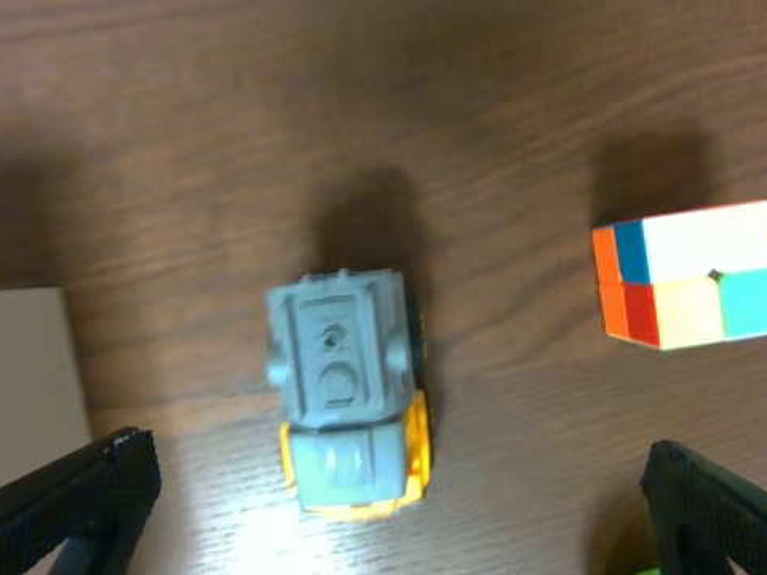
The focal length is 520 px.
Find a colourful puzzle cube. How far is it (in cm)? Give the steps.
Pixel: (691, 262)
Opposite edges: (681, 213), (699, 344)
Apparent size = √((699 − 681)² + (344 − 213)²) = 132 px
Physical size ≈ 4.9 cm
Depth = focal length × physical size / apparent size = 520 × 4.9 / 132 = 19.3 cm
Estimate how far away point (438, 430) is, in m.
0.241
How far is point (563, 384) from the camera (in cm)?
24.1
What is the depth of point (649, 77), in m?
0.238
